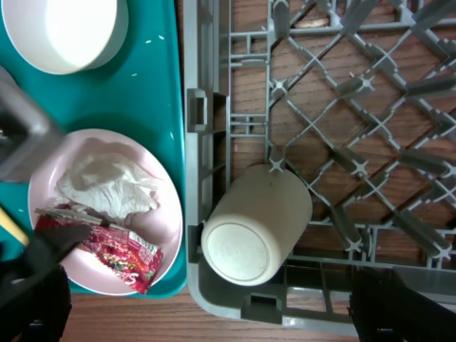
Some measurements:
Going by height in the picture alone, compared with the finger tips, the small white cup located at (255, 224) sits higher.
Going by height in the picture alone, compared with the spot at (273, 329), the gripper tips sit higher.
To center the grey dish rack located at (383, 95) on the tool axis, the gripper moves 14.8 centimetres to the right and 2.0 centimetres up.
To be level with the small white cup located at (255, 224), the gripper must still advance 9.4 centimetres.
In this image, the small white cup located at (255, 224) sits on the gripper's right.
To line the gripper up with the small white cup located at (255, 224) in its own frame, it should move 2.9 centimetres to the right and 4.3 centimetres down.
